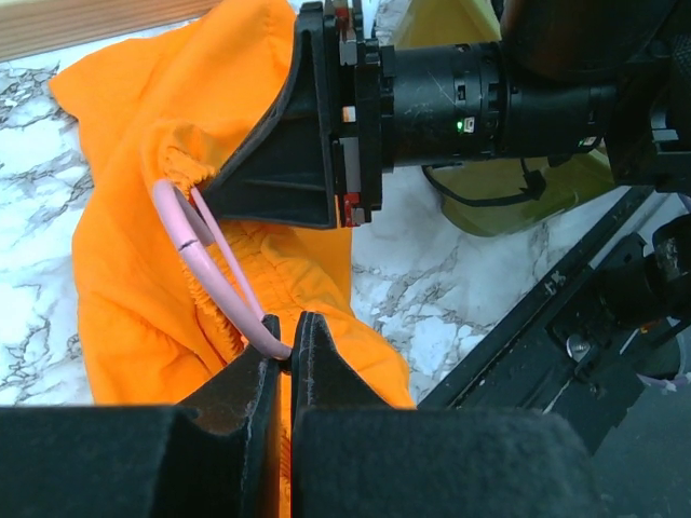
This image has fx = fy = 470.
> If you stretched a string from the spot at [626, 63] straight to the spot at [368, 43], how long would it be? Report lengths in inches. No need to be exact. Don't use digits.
four inches
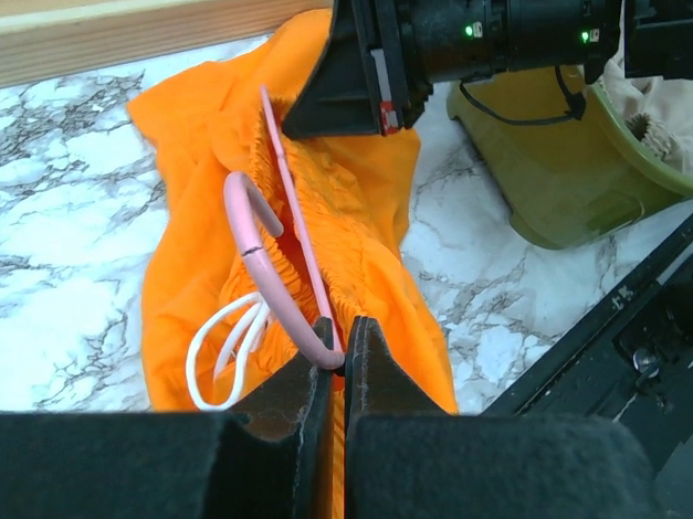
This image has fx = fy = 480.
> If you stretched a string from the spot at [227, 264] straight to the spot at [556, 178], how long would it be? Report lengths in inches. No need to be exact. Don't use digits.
eleven inches
